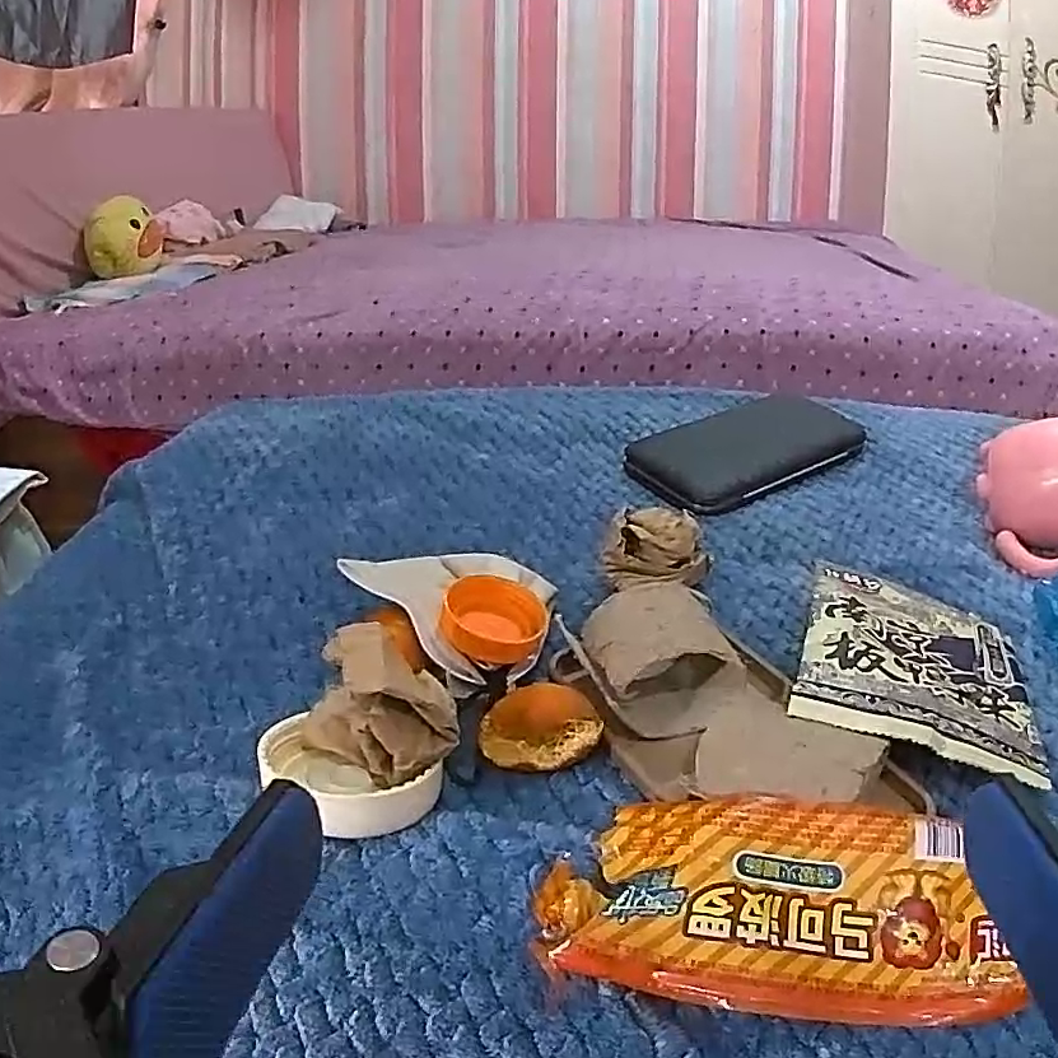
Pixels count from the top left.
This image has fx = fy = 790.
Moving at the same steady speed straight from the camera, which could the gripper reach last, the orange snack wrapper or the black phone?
the black phone

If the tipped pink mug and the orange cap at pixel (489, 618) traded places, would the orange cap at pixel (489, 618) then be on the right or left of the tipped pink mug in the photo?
right

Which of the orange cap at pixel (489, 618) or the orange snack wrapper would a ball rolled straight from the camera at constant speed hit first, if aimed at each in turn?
the orange snack wrapper

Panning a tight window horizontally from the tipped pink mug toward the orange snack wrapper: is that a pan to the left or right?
left

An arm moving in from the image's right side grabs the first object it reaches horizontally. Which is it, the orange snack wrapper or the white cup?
the orange snack wrapper

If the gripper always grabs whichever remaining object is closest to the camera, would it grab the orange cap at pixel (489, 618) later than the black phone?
no

